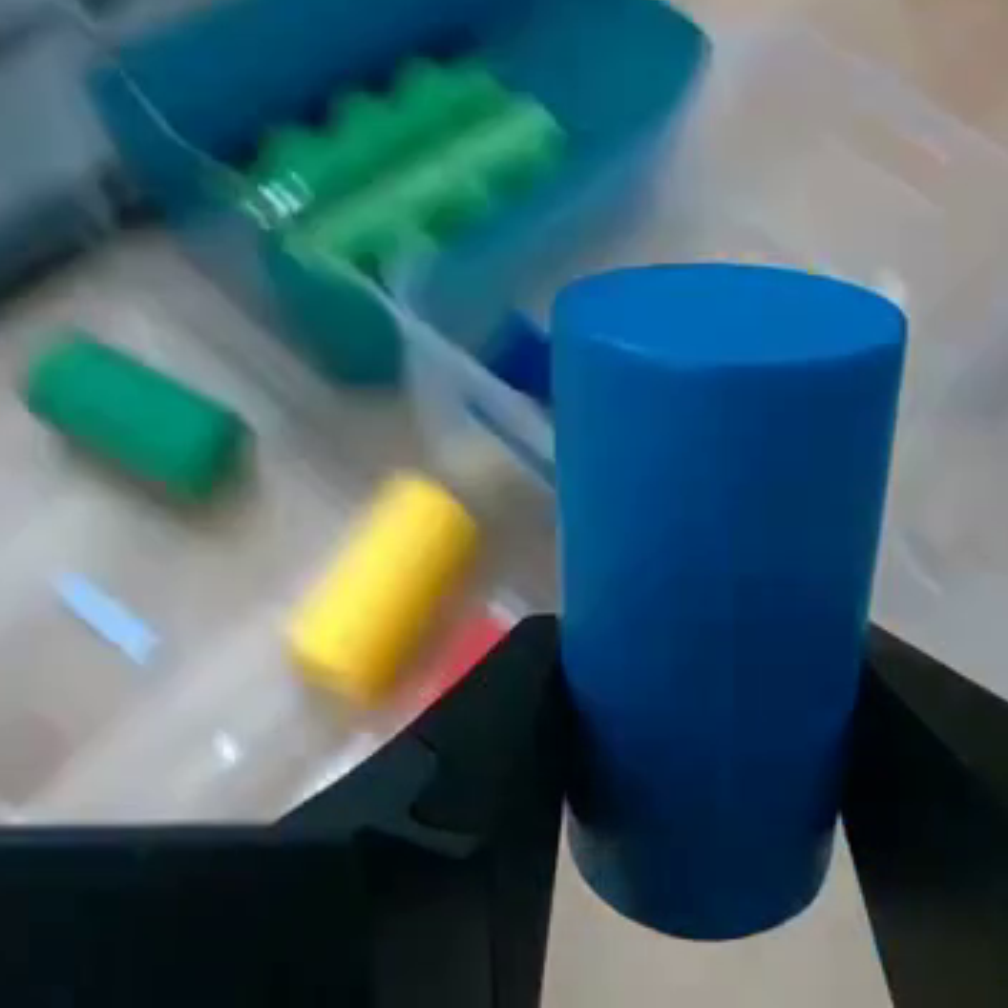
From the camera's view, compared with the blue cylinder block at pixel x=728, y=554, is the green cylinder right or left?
left

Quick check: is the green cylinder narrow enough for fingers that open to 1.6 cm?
no

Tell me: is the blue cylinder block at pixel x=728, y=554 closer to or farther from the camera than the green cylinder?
closer

